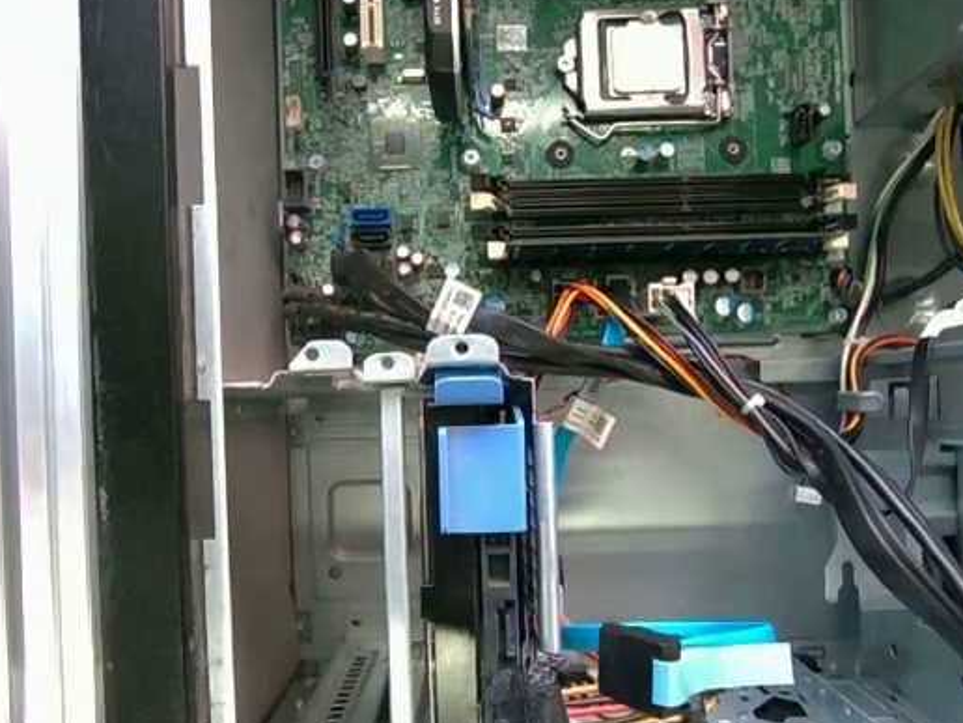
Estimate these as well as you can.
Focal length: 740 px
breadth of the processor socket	0.049 m.
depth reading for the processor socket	0.315 m.
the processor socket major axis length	0.073 m.
